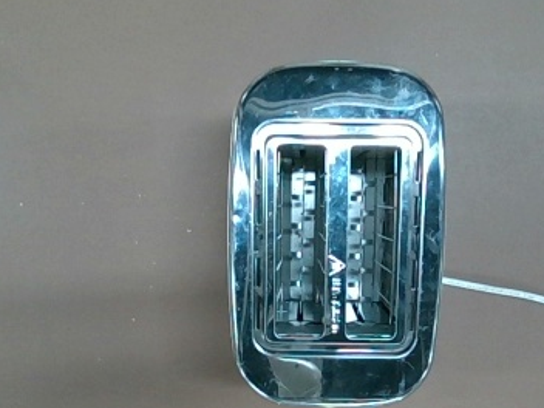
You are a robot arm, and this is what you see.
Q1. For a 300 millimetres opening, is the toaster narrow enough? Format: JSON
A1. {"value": true}

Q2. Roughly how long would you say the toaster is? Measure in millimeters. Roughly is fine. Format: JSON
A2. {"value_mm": 244}

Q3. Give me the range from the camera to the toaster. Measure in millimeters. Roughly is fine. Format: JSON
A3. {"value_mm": 423}

